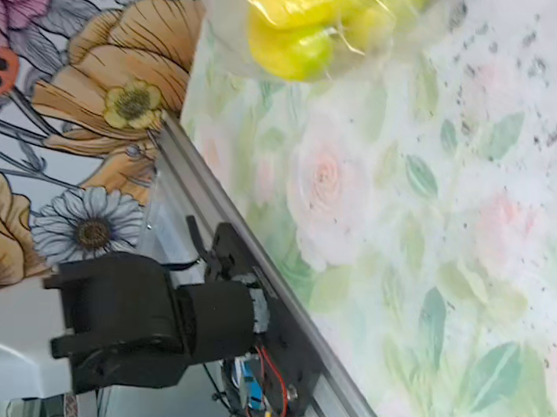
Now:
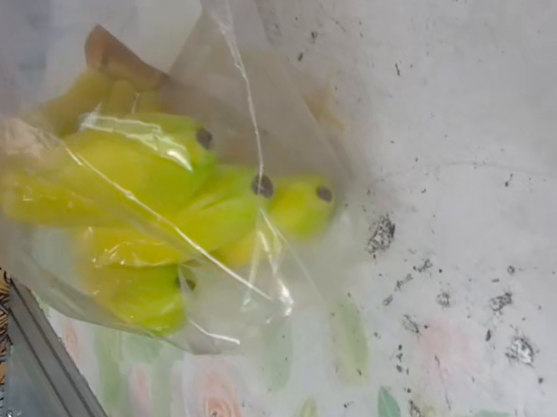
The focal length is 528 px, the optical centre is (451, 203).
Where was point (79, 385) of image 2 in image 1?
[212, 186]
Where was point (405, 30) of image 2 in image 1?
out of view
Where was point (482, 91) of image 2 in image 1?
out of view
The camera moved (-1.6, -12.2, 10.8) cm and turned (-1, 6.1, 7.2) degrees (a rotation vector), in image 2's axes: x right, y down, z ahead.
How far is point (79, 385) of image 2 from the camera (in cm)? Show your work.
Match in image 1: (212, 186)
Lens distortion: small, but non-square pixels can throw off triangulation
Estimated depth ≈ 40.9 cm
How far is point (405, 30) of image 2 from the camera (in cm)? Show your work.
Match in image 1: out of view, so can't triangulate
Estimated depth ≈ 19.5 cm
